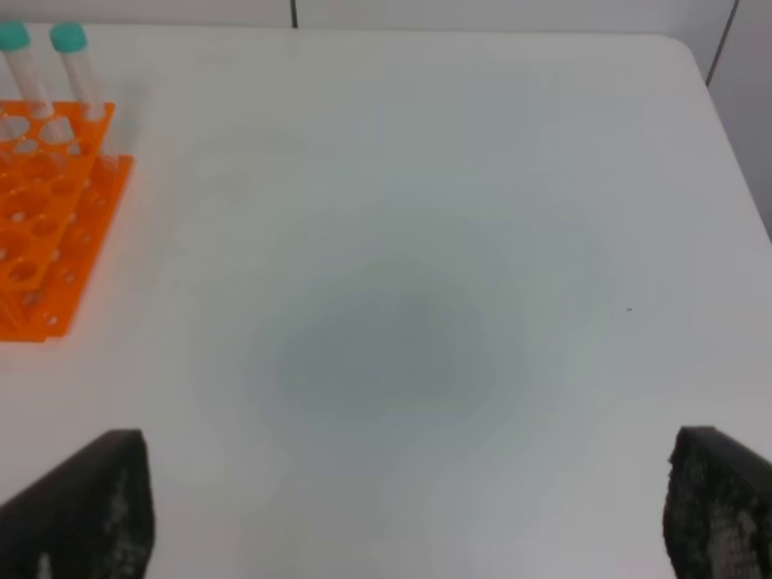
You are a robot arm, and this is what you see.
The side of the gripper that the rack at (48, 205) is on is the left.
